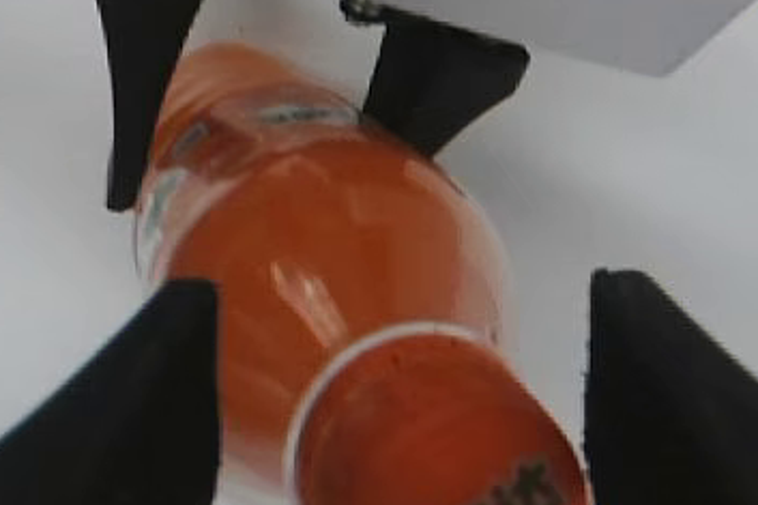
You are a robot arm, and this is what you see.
Q: Looking at this frame, should the TCP go left to align with the bottle at (329,222)? Write 1 for yes and 0 for no.
A: 1
Q: Please say distance from gripper finger tip until the orange cap at (447,488).
A: 17 mm
Q: What advance is still needed to bring the fingertips level with the bottle at (329,222)?
A: 28 mm
